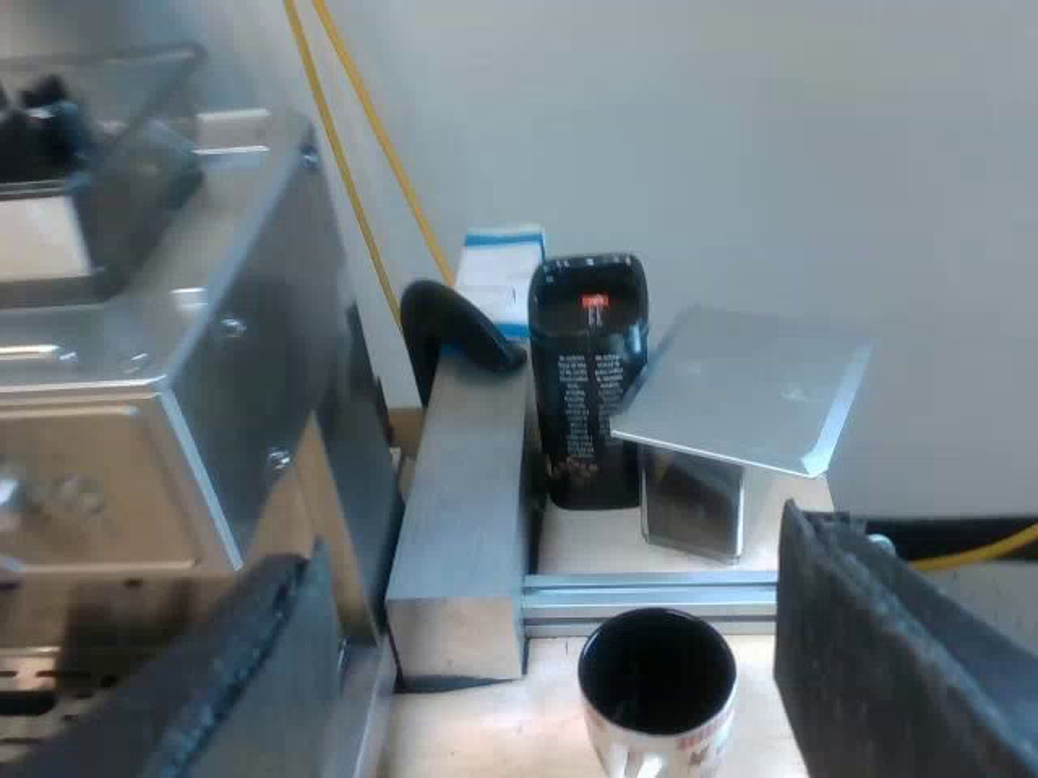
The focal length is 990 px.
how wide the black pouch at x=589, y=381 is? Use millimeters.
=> 73 mm
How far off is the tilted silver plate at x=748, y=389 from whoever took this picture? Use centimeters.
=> 64.9 cm
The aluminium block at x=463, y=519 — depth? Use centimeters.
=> 64.5 cm
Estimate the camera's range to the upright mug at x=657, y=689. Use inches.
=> 22.3 in
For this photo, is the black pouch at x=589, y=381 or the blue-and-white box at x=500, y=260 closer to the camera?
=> The black pouch
